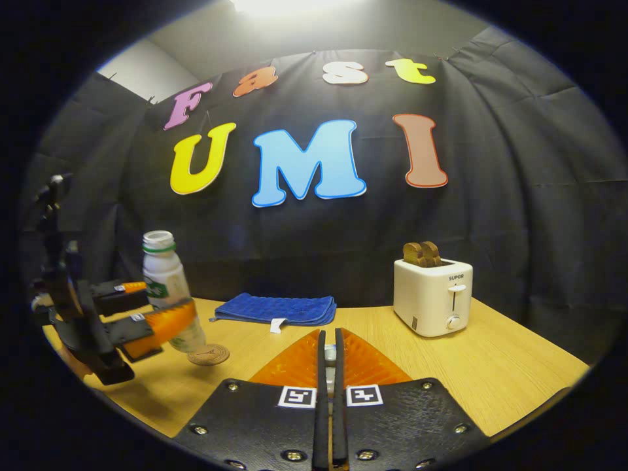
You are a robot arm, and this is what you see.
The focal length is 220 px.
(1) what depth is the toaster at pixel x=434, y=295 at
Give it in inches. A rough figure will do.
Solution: 13
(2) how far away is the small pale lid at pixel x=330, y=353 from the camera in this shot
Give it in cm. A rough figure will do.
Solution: 10
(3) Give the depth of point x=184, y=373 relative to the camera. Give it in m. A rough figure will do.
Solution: 0.24
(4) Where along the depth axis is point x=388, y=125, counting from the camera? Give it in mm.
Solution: 577
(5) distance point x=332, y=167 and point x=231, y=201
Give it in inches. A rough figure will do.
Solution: 14
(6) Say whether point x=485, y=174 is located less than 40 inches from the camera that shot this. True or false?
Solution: True.
